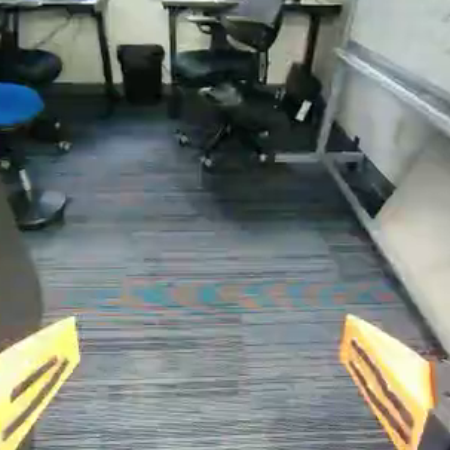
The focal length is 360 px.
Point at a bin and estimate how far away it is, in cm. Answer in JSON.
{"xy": [140, 60], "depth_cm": 277.6}
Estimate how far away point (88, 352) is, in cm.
118.2
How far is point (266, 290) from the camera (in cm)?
140.3
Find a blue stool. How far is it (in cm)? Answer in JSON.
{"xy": [5, 110], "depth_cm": 133.9}
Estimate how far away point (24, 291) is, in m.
1.11
